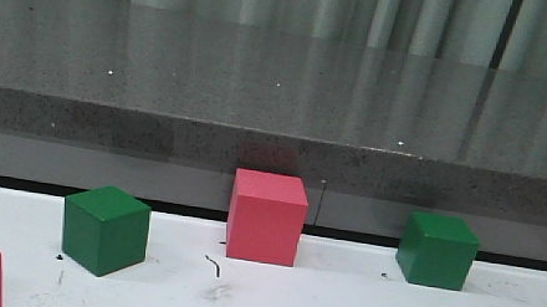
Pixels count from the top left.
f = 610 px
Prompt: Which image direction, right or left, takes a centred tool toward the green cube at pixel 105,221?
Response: Left.

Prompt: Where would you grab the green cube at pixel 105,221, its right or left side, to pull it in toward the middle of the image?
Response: Right.

